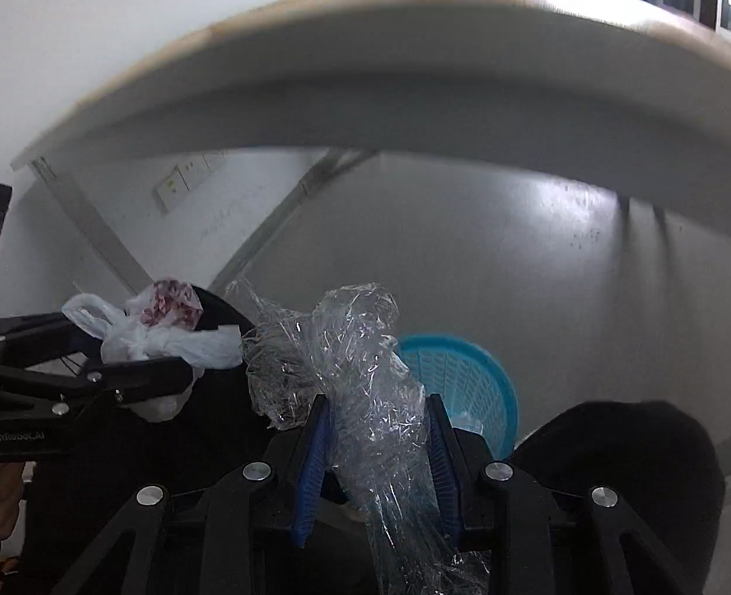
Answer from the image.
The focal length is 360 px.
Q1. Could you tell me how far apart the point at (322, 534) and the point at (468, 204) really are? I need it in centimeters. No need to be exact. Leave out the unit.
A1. 106

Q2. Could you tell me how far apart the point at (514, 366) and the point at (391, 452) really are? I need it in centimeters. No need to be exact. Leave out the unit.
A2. 74

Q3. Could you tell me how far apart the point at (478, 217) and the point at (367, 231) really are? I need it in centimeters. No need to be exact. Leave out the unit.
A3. 35

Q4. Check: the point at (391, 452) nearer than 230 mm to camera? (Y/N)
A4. Y

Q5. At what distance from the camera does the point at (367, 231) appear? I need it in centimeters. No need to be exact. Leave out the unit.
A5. 112

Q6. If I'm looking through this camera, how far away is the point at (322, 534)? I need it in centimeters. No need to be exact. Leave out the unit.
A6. 28

